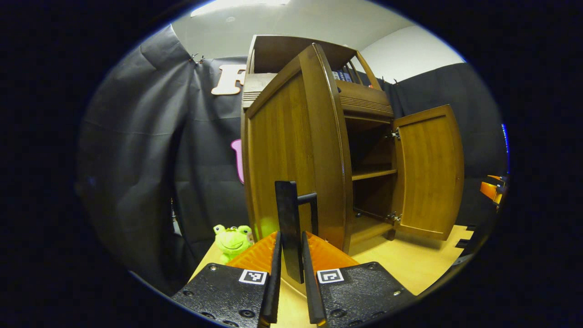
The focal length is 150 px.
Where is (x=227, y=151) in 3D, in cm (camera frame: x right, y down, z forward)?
(-33.3, -8.6, 71.3)

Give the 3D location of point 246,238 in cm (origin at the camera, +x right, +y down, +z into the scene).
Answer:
(-15.6, 29.2, 43.8)

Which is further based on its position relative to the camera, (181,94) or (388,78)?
(388,78)

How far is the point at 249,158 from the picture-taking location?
35.6 cm

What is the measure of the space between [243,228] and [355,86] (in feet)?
2.332

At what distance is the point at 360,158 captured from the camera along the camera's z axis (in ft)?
2.354

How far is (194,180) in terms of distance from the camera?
630 millimetres

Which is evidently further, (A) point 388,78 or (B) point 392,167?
(A) point 388,78

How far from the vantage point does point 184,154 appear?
58.8cm

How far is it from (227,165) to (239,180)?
11.2cm

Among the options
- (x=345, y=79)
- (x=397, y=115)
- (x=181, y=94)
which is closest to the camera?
(x=181, y=94)

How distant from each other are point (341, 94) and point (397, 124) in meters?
0.263

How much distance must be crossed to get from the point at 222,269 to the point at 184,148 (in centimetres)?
74.8

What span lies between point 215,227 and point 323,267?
1.698ft

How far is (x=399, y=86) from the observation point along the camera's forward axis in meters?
0.933

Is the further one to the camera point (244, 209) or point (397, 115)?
point (397, 115)

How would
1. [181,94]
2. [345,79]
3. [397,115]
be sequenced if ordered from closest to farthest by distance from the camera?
1. [181,94]
2. [345,79]
3. [397,115]

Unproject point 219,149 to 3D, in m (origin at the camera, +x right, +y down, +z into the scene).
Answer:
(-0.376, -0.101, 0.702)

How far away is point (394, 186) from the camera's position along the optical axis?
1.634 feet

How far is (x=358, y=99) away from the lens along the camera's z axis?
1.363ft

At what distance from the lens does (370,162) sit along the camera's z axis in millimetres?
647

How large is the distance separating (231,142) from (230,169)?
159 mm

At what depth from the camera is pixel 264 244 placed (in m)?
0.101
